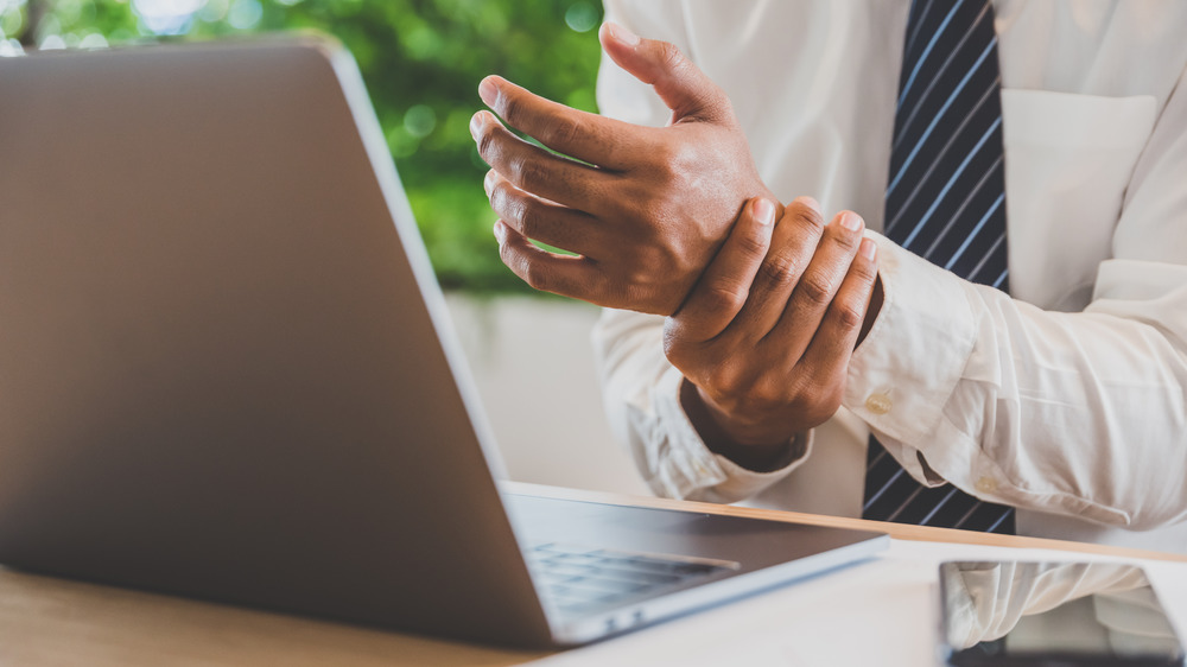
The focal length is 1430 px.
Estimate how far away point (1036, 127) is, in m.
0.871
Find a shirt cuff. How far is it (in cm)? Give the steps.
Pixel: (911, 353)
Opposite edges: (903, 467), (922, 260)
Size in pixels = √((922 − 903)² + (467 − 260)²) = 208 px
True size ≈ 10.9 cm
Distance from the camera = focal length × true size ÷ size in pixels = 1430 × 10.9 ÷ 208 = 74.9 cm
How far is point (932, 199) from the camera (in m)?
0.847
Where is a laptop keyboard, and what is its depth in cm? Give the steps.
Pixel: (605, 576)
Opposite edges: (532, 576), (731, 569)
Size in pixels = √((731 − 532)² + (576 − 569)²) = 199 px
True size ≈ 7.2 cm
Distance from the camera = focal length × true size ÷ size in pixels = 1430 × 7.2 ÷ 199 = 51.7 cm
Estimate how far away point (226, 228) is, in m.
0.443
